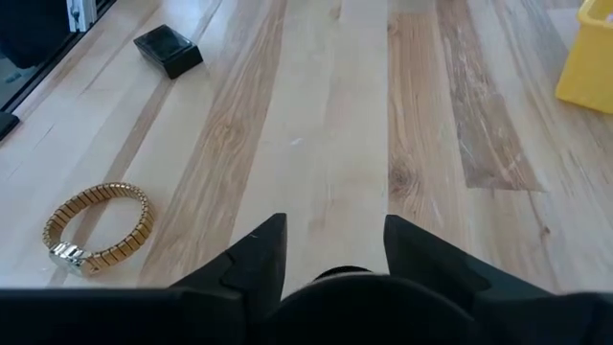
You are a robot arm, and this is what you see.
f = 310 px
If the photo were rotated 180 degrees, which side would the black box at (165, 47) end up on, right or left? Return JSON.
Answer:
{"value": "right"}
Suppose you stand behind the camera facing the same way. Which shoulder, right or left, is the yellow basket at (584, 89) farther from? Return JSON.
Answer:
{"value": "left"}
